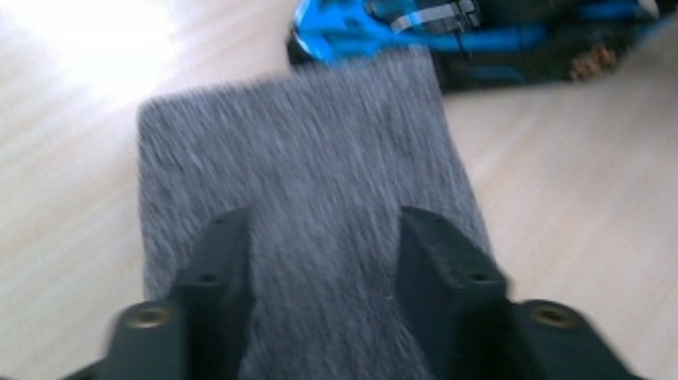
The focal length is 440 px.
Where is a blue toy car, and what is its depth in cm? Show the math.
Position in the image: (511, 29)
Edge pixels: (292, 32), (650, 32)
Apparent size = 650 - 292 = 358 px
Real size ~ 13.9 cm
Distance from the camera = focal length * real size / apparent size = 440 * 13.9 / 358 = 17.1 cm
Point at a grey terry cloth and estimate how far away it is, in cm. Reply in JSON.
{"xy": [316, 146], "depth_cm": 14.4}
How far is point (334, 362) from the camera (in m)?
0.100
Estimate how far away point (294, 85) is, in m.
0.160
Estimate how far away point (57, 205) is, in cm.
15.9
